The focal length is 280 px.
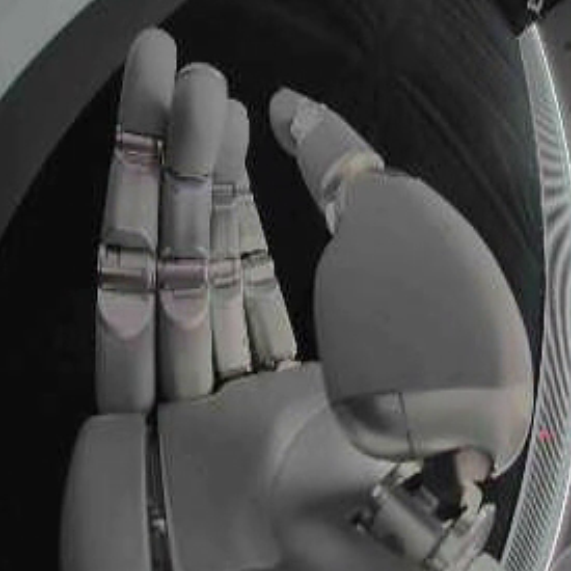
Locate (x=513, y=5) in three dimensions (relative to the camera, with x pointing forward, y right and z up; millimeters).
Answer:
(1261, 1882, 1693)

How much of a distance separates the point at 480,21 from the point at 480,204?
1.146 m

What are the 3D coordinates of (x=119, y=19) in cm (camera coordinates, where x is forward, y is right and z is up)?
(17.7, -15.9, 18.4)

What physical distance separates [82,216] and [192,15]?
47.5cm

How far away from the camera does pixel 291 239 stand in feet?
1.847

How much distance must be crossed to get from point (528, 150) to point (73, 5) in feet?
5.932

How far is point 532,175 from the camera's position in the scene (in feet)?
3.482

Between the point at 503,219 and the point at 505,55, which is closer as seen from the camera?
the point at 503,219

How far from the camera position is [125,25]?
19.1 cm

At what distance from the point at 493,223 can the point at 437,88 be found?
458 millimetres

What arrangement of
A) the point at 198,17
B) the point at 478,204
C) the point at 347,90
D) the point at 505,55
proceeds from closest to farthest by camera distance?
the point at 198,17 → the point at 347,90 → the point at 478,204 → the point at 505,55

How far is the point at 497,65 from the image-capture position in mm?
1066

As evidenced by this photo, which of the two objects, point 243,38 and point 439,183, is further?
point 439,183

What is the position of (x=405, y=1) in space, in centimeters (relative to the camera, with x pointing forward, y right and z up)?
(81.3, 50.4, 91.5)

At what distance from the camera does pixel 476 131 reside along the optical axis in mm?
873

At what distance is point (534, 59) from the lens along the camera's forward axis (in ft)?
3.998

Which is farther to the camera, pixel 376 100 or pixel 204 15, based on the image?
pixel 376 100

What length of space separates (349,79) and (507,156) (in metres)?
0.890

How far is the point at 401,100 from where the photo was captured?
2.396ft

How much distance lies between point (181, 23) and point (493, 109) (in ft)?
4.382

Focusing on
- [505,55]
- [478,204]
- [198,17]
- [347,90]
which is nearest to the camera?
[198,17]

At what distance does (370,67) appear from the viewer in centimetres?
69.9

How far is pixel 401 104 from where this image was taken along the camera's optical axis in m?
0.729
